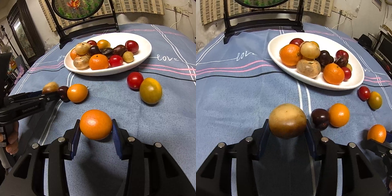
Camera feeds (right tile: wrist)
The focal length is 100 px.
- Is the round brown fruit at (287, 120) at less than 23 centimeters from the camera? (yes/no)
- Yes.
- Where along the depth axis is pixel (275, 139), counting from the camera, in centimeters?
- Pixel (275, 139) sits about 11.5 centimeters away.
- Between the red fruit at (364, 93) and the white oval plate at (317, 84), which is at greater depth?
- The red fruit is the more distant one.
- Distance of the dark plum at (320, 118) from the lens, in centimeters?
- I'd say 11.5 centimeters.
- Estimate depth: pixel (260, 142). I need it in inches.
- 2.9 inches.
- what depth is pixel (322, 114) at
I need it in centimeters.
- I'd estimate 11.8 centimeters.
